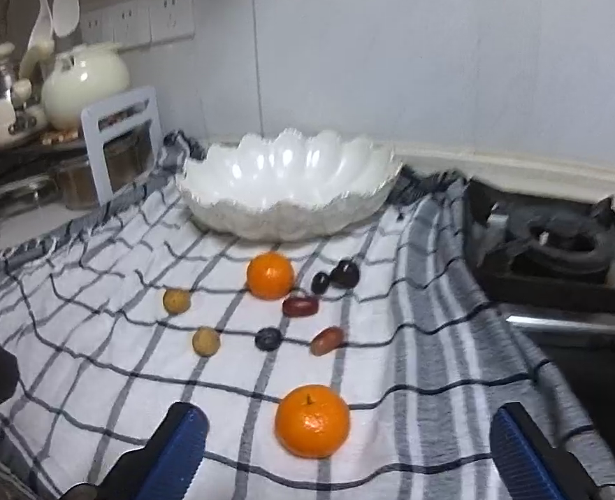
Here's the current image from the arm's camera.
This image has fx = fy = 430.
the surface at (381,24) to the tangerine at (312,421) straight line: 54.7 centimeters.
depth of the surface at (381,24): 56.0 centimeters.
the tangerine at (312,421) camera distance: 23.8 centimeters.
